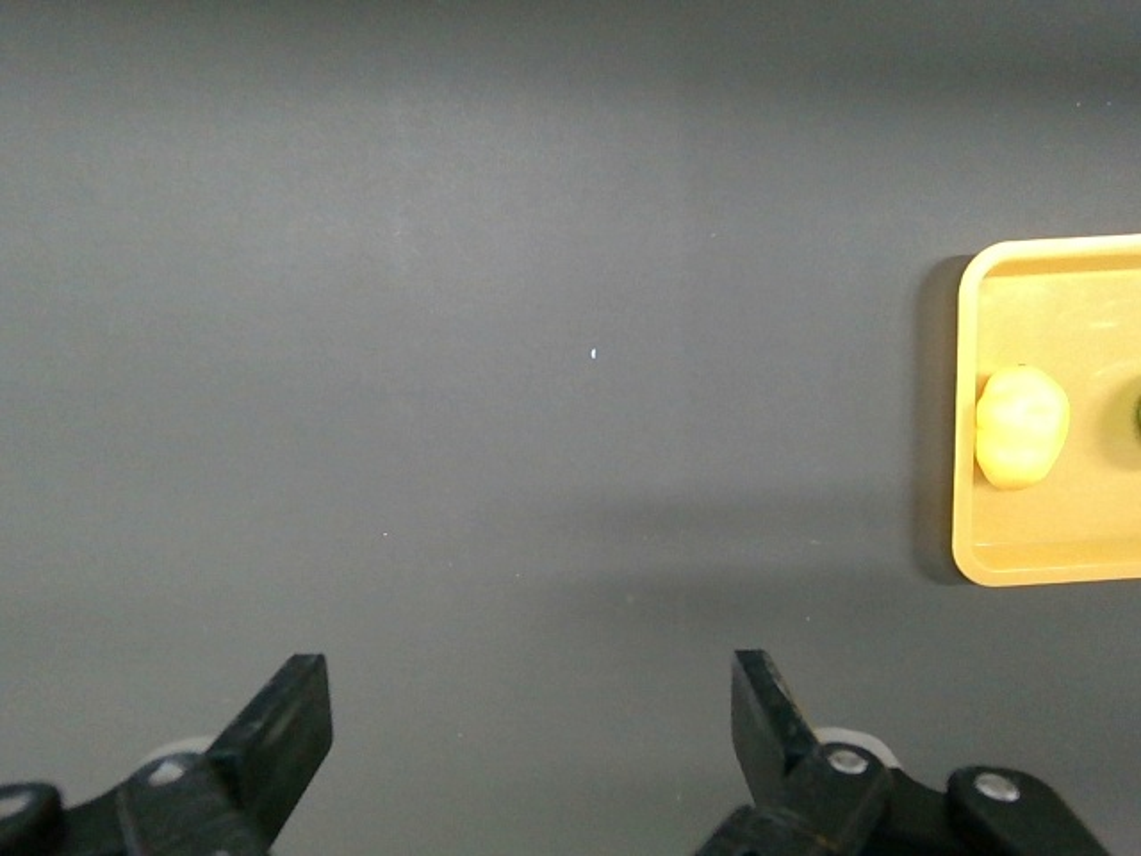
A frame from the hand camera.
<question>How long do you think the potato is? Round it. Don't use digits.</question>
<answer>nine centimetres</answer>
<question>How far do you reckon the potato at pixel [1020, 425] is from the tray at pixel [1050, 564]? Round it. Don't use digits.</question>
<answer>thirteen centimetres</answer>
<question>Quick one: depth of the tray? Round it. Don't use digits.</question>
<answer>fifty-three centimetres</answer>
